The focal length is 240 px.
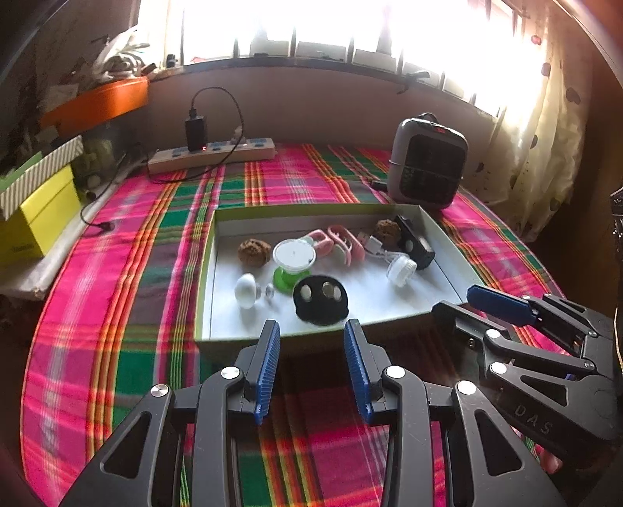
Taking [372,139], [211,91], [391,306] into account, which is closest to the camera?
[391,306]

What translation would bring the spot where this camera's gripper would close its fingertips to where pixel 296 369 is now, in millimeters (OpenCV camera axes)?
(-10, 38, 27)

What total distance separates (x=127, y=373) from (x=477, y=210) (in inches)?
22.54

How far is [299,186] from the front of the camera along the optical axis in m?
0.346

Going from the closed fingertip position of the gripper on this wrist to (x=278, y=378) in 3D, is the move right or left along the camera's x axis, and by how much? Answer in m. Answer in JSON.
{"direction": "left", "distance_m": 0.022}

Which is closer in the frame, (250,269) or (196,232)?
(250,269)

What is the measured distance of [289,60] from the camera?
41.1 centimetres

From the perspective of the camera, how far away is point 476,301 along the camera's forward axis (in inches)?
5.83

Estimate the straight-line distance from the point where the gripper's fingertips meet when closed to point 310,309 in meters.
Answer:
0.041

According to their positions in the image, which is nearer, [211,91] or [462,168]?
[462,168]

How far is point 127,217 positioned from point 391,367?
360 millimetres

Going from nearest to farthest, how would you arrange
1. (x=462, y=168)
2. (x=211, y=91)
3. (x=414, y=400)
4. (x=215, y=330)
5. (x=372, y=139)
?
(x=414, y=400)
(x=215, y=330)
(x=462, y=168)
(x=211, y=91)
(x=372, y=139)

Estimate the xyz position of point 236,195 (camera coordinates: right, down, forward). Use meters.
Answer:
(-0.104, -0.097, 0.312)

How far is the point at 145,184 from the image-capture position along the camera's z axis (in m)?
0.342

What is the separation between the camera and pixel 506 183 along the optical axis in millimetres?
574

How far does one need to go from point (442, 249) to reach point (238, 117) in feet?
1.719

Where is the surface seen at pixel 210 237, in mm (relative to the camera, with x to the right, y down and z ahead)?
(-91, -25, 202)

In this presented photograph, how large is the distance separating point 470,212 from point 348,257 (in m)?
0.318

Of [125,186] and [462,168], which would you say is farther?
[125,186]

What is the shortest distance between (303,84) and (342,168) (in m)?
0.258

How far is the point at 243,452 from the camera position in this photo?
0.111 metres

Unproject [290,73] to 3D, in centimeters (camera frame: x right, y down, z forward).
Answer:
(-4.8, -45.1, 43.1)

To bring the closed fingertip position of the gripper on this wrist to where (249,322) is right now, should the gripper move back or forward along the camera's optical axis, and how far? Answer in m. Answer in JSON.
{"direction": "forward", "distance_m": 0.047}

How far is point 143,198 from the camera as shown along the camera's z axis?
0.302 metres

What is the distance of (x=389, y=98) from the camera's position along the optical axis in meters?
0.490

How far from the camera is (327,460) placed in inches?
4.43

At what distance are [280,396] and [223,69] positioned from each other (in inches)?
24.97
